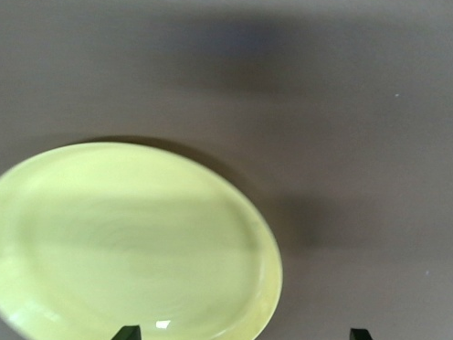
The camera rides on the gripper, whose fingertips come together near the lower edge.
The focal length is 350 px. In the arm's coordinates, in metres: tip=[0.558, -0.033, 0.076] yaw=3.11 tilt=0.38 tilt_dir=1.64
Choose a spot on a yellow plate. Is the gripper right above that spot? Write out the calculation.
Yellow plate: at (103, 237)
Spot straight below the gripper: (248, 244)
Error right in the picture ≈ -0.093 m
Error up in the picture ≈ 0.006 m
Picture right, in the arm's axes = (cos(yaw), sin(yaw)) = (cos(3.11), sin(3.11)) = (-1.000, 0.032)
Picture up, in the arm's axes = (-sin(yaw), cos(yaw)) = (-0.032, -1.000)
Move = error right × picture right + error up × picture up = -0.093 × (-1.000, 0.032) + 0.006 × (-0.032, -1.000) = (0.093, -0.009) m
Goal = tip + move = (0.558, -0.033) + (0.093, -0.009) = (0.651, -0.042) m
Distance to move = √(0.093² + (-0.009)²) = 0.093 m
Lined up (within 0.02 m)? 0.093 ≥ 0.02, so no
